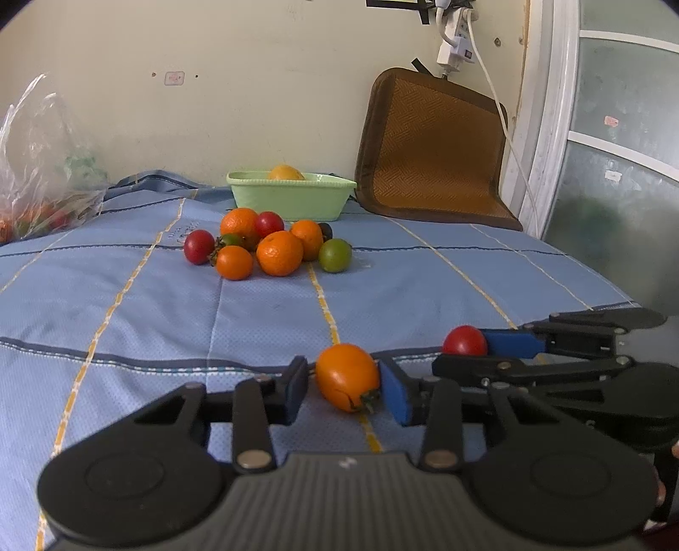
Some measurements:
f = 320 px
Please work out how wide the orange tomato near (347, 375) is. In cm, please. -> Approximately 3.0 cm
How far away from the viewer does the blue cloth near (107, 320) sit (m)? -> Approximately 0.166 m
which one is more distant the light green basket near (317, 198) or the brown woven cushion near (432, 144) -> The brown woven cushion
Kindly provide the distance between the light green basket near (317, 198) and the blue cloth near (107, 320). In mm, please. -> Approximately 285 mm
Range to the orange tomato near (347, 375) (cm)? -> Approximately 13.8 cm
